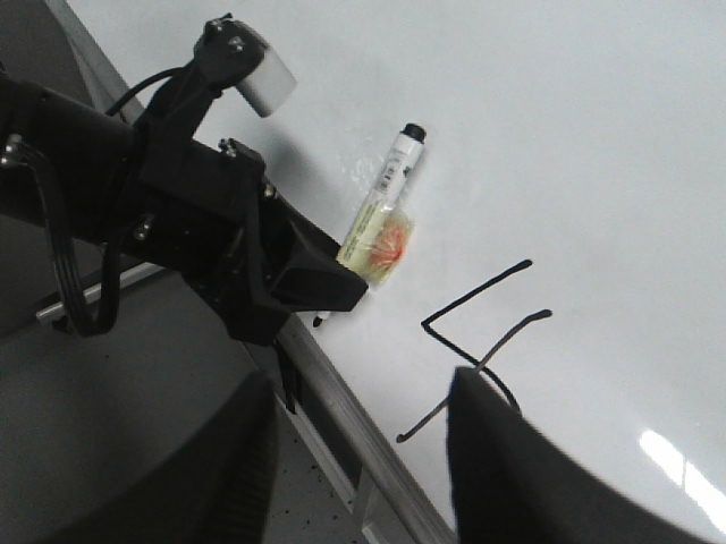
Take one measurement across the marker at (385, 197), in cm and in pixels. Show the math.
True size ≈ 1.7 cm
Endpoints: (369, 190), (396, 203)
Apparent size = √((396 - 369)² + (203 - 190)²) = 30 px
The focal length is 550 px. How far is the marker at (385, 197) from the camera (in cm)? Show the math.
Depth = focal length × true size / apparent size = 550 × 1.7 / 30 = 31.2 cm
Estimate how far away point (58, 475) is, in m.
1.154
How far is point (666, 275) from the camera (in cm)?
25.5
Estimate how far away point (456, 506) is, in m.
0.106
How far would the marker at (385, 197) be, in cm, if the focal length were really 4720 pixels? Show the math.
Depth = focal length × true size / apparent size = 4720 × 1.7 / 30 = 267.5 cm
